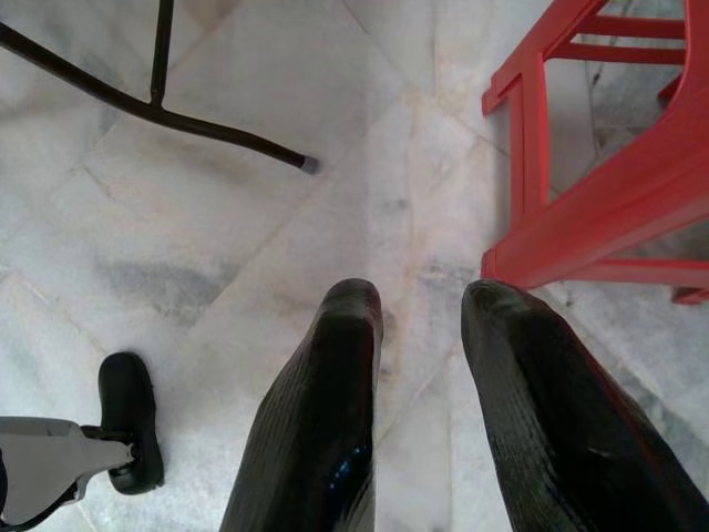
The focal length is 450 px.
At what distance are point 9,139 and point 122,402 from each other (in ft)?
1.563

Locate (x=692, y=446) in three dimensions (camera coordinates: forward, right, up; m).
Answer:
(0.656, 0.494, -0.270)

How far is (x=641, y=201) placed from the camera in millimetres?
386

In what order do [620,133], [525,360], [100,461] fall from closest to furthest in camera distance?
1. [525,360]
2. [100,461]
3. [620,133]

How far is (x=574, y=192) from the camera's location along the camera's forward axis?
475 mm

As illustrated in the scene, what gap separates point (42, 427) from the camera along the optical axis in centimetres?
43.9

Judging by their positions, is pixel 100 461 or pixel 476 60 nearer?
pixel 100 461

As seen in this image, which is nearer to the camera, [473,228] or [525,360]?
[525,360]

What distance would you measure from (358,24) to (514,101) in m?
0.318

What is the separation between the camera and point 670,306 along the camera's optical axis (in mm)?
685

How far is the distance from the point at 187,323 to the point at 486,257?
460mm

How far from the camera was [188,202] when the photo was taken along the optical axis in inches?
27.73

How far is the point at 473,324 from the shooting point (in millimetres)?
95

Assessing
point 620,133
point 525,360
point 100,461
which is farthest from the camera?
point 620,133

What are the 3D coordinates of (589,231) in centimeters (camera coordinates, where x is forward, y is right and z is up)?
(44.7, 23.4, 3.1)

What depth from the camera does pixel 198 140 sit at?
72.3 cm

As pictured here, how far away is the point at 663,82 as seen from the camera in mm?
755

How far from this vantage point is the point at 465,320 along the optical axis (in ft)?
0.340

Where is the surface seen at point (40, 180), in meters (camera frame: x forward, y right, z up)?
(0.711, -0.507, 0.131)

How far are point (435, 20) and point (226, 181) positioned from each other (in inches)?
17.79

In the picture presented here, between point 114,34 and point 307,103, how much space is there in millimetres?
356

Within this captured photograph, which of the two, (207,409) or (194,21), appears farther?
(194,21)

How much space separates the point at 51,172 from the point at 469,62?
2.329 ft
